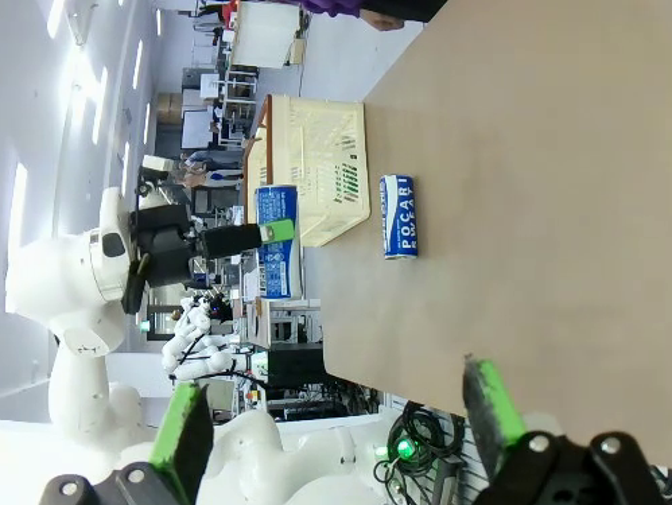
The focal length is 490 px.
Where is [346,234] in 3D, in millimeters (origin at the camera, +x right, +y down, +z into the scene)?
(26, -42, 1178)

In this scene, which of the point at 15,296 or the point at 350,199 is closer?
the point at 15,296

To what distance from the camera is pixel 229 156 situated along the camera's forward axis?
5042mm

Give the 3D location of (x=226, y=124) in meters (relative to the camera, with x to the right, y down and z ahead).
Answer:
(-1.170, -1.366, 5.014)

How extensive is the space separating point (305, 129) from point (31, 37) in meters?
2.90

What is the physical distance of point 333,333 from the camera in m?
1.26

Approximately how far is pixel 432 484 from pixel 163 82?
5024 mm

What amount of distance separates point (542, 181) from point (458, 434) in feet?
1.82

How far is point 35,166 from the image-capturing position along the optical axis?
2898mm

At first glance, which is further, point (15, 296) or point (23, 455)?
point (23, 455)

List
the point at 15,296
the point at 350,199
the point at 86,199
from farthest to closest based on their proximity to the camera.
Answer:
1. the point at 86,199
2. the point at 350,199
3. the point at 15,296

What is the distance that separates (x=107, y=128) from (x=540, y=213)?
458.7 centimetres

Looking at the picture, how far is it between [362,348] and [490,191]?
0.54 meters

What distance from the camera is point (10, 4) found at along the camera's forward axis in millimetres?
2262

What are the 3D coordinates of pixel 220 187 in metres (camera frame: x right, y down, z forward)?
(-1.217, -0.677, 5.000)

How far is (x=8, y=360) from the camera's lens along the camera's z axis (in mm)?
2473

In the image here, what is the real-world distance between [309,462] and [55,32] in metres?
3.55

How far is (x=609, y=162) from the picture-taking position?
0.40 metres

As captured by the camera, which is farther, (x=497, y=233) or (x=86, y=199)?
(x=86, y=199)

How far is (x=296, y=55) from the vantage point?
4.17 metres

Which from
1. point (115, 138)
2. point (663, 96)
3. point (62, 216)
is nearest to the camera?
point (663, 96)

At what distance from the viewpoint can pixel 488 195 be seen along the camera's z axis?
60.5cm

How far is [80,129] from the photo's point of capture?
364.1 centimetres
